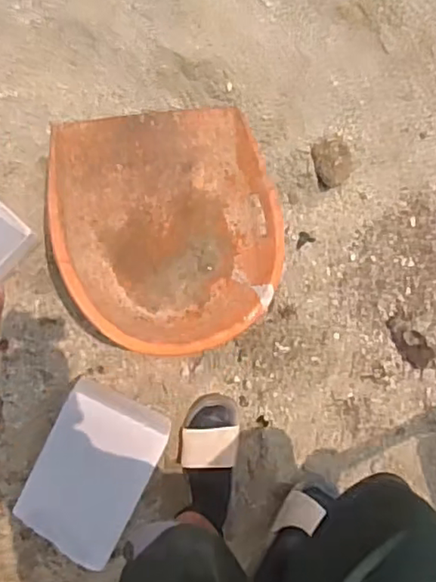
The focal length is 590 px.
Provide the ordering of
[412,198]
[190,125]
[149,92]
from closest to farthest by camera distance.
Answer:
1. [190,125]
2. [149,92]
3. [412,198]

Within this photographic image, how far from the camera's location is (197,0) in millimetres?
1170

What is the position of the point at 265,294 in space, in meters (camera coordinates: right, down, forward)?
(0.085, 0.004, 1.102)

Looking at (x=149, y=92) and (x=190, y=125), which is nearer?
(x=190, y=125)

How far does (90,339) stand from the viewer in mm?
1207

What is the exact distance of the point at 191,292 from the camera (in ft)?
3.860

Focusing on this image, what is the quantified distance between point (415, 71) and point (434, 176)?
241 mm

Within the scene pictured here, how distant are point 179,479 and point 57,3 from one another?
999mm

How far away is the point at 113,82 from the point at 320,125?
448 millimetres

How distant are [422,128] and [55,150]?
2.749 ft

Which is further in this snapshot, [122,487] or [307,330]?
[307,330]

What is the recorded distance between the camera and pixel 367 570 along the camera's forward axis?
0.657 metres

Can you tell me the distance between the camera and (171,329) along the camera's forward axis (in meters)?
1.112

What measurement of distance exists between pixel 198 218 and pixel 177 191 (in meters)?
0.067

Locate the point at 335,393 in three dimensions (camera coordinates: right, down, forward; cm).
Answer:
(23.0, 20.2, 122.5)

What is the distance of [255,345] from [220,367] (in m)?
0.085

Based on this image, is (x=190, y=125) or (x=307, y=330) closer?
(x=190, y=125)

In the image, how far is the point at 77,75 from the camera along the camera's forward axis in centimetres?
118.7

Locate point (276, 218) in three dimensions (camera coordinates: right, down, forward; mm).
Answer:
(106, -137, 1110)

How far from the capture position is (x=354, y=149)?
129.4cm

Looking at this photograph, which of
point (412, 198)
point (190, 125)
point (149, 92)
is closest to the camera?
point (190, 125)

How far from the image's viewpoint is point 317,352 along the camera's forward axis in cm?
122.6

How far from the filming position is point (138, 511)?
1.200m
